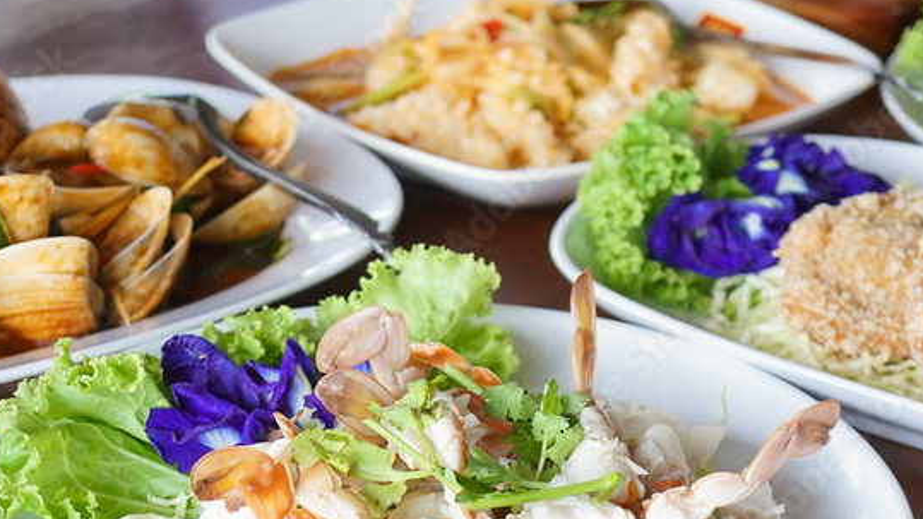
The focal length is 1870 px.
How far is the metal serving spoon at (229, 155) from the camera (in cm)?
70.8
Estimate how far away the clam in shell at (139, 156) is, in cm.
69.2
